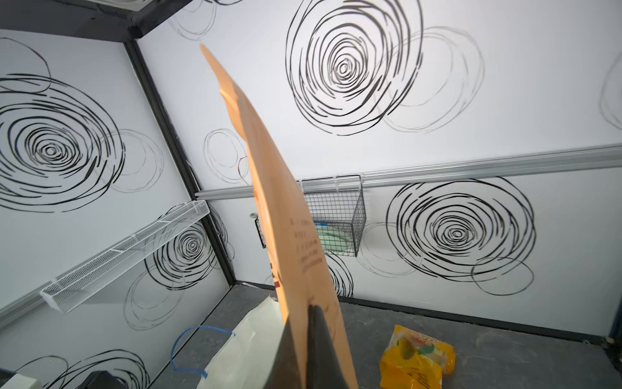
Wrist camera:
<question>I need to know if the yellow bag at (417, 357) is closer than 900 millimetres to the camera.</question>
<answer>Yes.</answer>
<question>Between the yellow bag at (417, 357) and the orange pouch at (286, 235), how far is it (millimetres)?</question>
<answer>About 568 millimetres.</answer>
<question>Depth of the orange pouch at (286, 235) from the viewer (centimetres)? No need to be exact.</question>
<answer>About 9 centimetres.</answer>
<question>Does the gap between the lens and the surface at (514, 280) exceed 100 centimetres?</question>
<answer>No.</answer>
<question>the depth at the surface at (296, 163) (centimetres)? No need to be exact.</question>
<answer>About 68 centimetres.</answer>
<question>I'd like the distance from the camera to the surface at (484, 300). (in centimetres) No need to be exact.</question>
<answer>About 61 centimetres.</answer>
